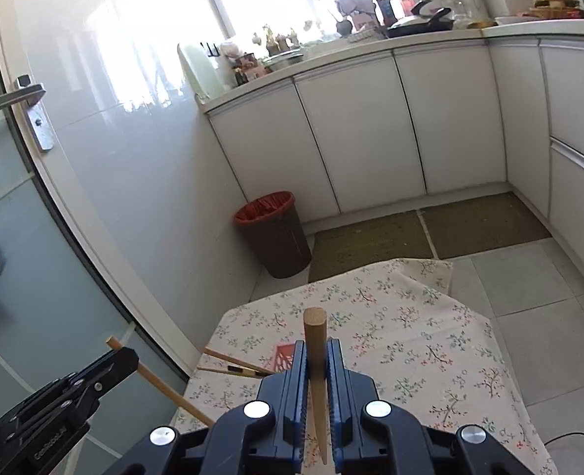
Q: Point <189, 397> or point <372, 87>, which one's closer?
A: Point <189, 397>.
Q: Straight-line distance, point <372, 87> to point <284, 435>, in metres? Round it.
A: About 1.20 m.
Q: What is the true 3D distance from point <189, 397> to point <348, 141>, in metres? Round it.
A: About 1.06 m.
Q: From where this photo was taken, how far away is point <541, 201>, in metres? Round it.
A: About 0.82 m.
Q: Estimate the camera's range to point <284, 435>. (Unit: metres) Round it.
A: About 0.07 m.
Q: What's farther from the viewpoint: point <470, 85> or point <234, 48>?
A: Point <234, 48>.
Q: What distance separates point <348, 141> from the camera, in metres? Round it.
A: About 1.19 m.
